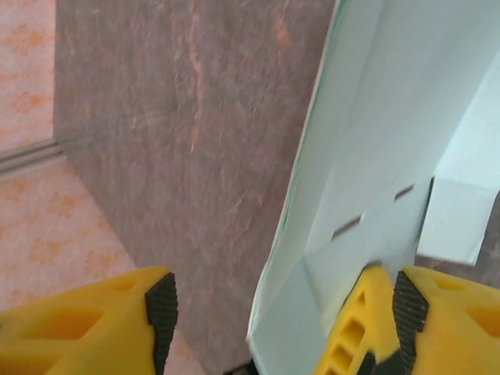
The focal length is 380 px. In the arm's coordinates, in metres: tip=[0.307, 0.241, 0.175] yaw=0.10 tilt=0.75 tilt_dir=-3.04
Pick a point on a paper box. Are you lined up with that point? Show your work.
Paper box: at (448, 101)
Spot straight below the gripper: (483, 116)
Error right in the image: about -0.010 m
Error up in the image: about 0.013 m
Image right, in the arm's axes = (cos(yaw), sin(yaw)) = (cos(0.10), sin(0.10)) = (0.995, 0.100)
Image up, in the arm's axes = (-sin(yaw), cos(yaw)) = (-0.100, 0.995)
Move = error right * image right + error up * image up = -0.010 * (0.995, 0.100) + 0.013 * (-0.100, 0.995) = (-0.011, 0.012) m
New position = tip + move = (0.307, 0.241) + (-0.011, 0.012) = (0.296, 0.253) m
Distance to move = sqrt((-0.011)^2 + 0.012^2) = 0.016 m
Lined up (within 0.02 m)? 0.016 < 0.02, so yes
